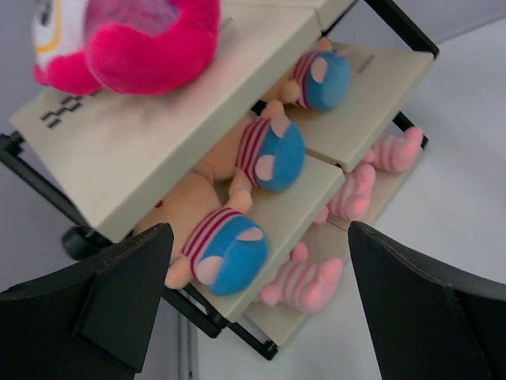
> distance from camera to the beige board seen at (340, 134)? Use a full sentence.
The z-distance from the camera to the beige board seen at (340, 134) is 0.428 meters.
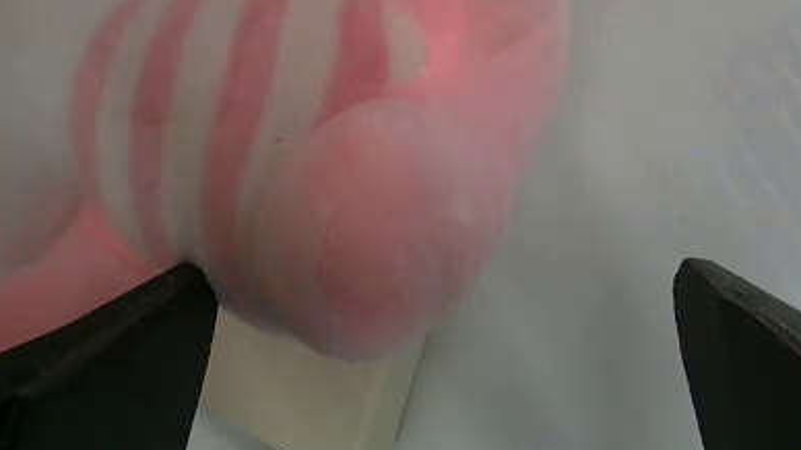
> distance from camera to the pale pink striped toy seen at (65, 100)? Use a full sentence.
The z-distance from the camera to the pale pink striped toy is 0.156 meters.
